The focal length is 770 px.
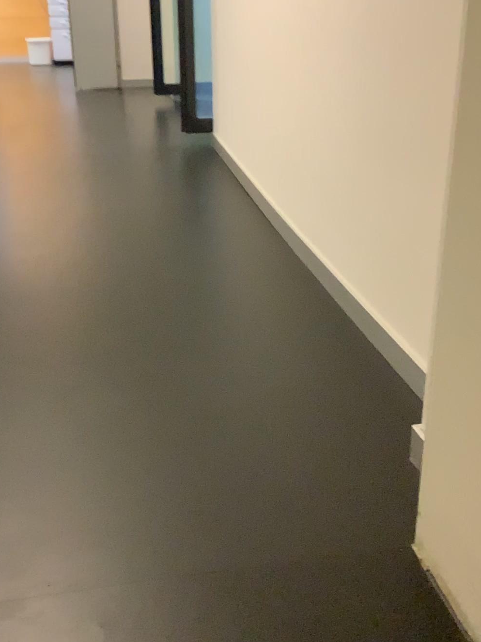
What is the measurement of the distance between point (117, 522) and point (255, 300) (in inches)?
45.7

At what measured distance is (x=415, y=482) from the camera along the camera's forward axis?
61.5 inches

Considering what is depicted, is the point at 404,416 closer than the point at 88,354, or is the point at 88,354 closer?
the point at 404,416

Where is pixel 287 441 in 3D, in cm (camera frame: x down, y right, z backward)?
(27, 11, -175)

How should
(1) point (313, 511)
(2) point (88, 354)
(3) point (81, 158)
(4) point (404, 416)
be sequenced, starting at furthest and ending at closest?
1. (3) point (81, 158)
2. (2) point (88, 354)
3. (4) point (404, 416)
4. (1) point (313, 511)

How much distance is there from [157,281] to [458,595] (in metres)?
1.67

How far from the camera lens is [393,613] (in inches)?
49.8

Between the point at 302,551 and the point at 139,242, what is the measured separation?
6.27 feet

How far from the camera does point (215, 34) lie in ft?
14.3

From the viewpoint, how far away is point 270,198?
11.0 feet

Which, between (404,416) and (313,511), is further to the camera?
(404,416)

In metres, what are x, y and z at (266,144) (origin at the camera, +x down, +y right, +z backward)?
(-0.76, 0.11, -3.31)

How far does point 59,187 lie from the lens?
3.92 metres

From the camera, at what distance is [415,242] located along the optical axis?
187 cm

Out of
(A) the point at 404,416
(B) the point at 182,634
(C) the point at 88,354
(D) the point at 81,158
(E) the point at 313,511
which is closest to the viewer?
(B) the point at 182,634

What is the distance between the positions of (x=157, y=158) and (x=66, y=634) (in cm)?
360

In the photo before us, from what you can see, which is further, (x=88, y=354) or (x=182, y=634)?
(x=88, y=354)

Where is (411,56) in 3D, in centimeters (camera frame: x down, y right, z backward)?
(-61, 39, -177)

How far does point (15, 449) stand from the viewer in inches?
67.8

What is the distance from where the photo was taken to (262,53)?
327cm

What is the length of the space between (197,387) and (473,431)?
3.13 feet

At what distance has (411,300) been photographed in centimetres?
193

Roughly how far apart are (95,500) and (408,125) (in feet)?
3.64
